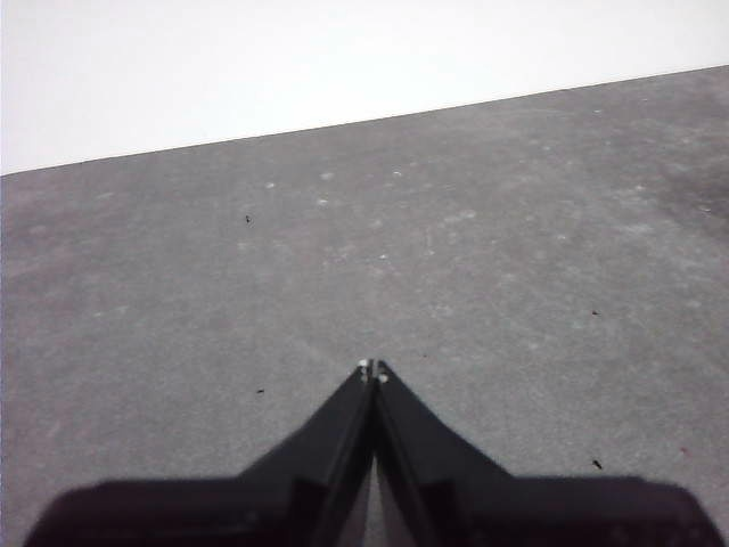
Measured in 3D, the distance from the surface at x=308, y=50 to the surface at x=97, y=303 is 45.9cm.
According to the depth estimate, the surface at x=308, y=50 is 70.1cm from the camera.
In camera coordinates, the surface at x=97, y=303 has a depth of 40.0cm.
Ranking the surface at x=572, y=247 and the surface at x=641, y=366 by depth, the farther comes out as the surface at x=572, y=247.
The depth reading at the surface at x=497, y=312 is 35.3cm.
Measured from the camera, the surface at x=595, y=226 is 44.7cm away.
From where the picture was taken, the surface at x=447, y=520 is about 6.0cm away.
